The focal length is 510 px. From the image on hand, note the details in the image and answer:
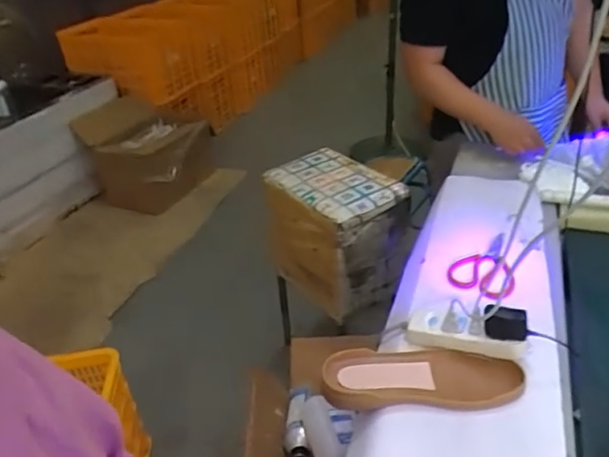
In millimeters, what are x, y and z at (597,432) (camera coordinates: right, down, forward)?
(393, 273, 664)

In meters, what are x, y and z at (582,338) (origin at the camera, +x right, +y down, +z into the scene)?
(0.443, 0.175, 0.789)

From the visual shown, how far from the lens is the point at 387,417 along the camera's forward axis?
26.72 inches

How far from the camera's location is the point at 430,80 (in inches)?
53.18

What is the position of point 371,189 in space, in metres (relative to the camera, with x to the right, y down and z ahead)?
(0.181, -0.105, 1.370)

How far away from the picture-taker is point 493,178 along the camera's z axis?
1175mm

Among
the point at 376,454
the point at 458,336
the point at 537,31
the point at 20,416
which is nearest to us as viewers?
the point at 20,416

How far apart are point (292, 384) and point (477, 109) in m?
0.916

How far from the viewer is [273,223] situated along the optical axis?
60.20 inches

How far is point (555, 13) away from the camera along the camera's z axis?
1205 millimetres

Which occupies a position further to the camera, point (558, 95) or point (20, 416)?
point (558, 95)

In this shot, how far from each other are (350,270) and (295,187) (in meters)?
0.281

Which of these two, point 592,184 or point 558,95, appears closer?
point 592,184

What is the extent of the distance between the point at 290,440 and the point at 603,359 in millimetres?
764

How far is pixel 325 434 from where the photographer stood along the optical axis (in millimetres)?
1161

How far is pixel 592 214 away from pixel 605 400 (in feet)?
1.411

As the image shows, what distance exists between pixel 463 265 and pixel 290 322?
2.868ft

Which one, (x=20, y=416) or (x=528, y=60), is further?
(x=528, y=60)

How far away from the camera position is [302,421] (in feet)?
4.007

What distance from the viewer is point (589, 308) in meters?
0.864

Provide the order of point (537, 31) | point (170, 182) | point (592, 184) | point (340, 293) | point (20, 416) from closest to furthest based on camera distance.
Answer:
point (20, 416), point (592, 184), point (537, 31), point (340, 293), point (170, 182)

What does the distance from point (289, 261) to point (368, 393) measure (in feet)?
2.891

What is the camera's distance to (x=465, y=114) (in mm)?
1453
